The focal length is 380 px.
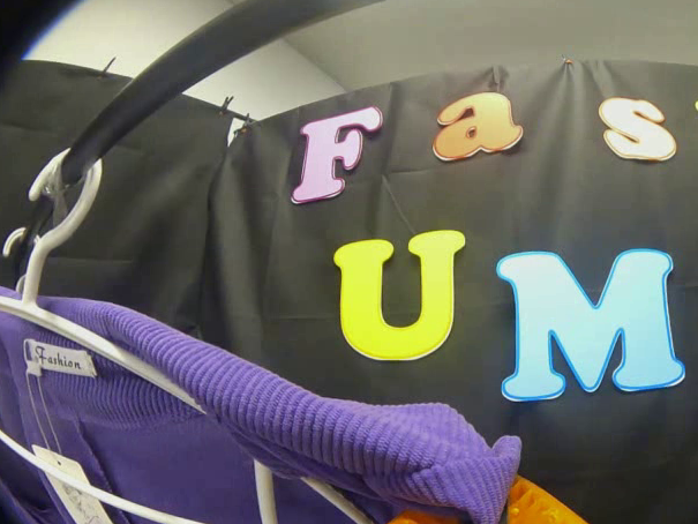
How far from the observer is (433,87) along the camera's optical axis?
3.308ft

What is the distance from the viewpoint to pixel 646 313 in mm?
495

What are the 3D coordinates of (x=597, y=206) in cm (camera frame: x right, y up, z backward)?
(49.4, 14.8, -62.5)

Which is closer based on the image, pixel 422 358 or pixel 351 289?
pixel 422 358

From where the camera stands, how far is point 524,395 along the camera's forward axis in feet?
1.839

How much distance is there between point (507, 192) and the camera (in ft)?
2.482

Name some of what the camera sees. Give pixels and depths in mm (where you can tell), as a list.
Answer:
- purple sweater (344, 434): 99 mm
- white hanger (126, 496)

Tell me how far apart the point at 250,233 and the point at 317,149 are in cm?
34.8

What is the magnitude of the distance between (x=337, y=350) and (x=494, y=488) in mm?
773

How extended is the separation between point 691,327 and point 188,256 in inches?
52.20

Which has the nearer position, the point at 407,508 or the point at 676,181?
the point at 407,508

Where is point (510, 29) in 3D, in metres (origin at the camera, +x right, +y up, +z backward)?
(0.867, 1.857, -1.892)

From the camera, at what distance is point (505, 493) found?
3.38 inches

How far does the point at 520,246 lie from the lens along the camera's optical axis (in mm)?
690

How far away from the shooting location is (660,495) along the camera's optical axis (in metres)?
0.356

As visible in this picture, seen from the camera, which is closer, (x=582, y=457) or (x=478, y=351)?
(x=582, y=457)

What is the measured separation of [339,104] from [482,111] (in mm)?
504

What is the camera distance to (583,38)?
176.9 centimetres
